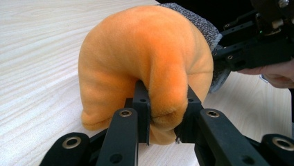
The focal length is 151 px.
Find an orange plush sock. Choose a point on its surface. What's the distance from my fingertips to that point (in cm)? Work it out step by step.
Where the fingertips would meet: at (159, 92), depth ~ 11.4 cm
Orange plush sock: at (145, 59), depth ~ 8.1 cm
Forward = object depth - fingertip depth = 8.1 - 11.4 = -3.3 cm
Right of the fingertips ~ -1.0 cm
Down from the fingertips ~ -2.0 cm
Straight-line distance = sqrt(forward**2 + right**2 + down**2) = sqrt((-3.3)**2 + (-1.0)**2 + (-2.0)**2) = 4.0 cm
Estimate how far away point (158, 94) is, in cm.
7.7
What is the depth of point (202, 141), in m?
0.069
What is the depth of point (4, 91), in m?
0.153
